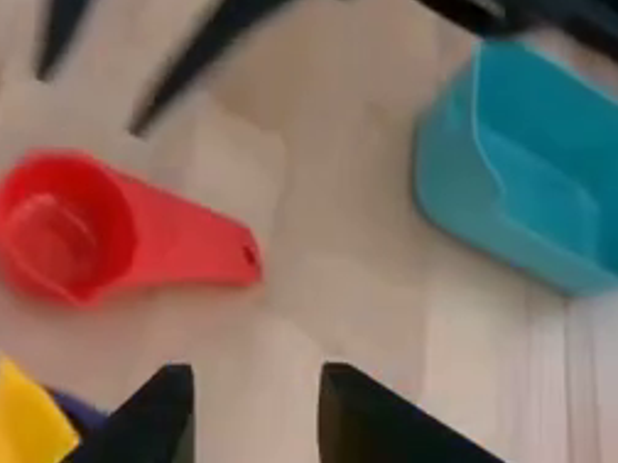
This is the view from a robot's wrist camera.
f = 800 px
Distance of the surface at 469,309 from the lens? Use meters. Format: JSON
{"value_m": 0.438}
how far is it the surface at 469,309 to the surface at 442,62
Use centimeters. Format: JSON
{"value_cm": 16.8}
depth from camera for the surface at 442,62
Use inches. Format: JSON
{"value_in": 20.4}
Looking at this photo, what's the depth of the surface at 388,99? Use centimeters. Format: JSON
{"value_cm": 47.5}
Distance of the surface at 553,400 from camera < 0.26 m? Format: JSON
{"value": false}
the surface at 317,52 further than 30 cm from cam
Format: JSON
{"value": true}
